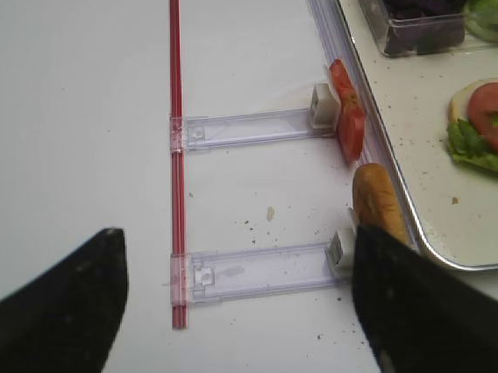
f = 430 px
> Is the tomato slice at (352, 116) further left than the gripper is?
No.
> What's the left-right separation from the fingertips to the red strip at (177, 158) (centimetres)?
5.4 cm left, approximately.
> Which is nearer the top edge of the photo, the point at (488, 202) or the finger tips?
The point at (488, 202) is closer to the top edge than the finger tips.
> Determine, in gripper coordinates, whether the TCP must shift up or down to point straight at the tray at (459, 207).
It's down in the gripper's frame.
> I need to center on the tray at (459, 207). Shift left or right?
Right for the tray at (459, 207).
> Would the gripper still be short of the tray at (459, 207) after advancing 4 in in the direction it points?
Yes.
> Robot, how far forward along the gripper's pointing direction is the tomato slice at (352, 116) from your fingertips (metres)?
0.231 m more.
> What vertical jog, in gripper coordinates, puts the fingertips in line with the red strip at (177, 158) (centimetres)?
Move 7.4 cm down.
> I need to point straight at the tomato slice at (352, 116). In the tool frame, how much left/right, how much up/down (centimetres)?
Move 9.4 cm right and 2.6 cm down.
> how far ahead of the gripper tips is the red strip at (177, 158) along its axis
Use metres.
Roughly 0.264 m ahead of the tips.
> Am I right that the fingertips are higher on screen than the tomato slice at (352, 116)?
No.
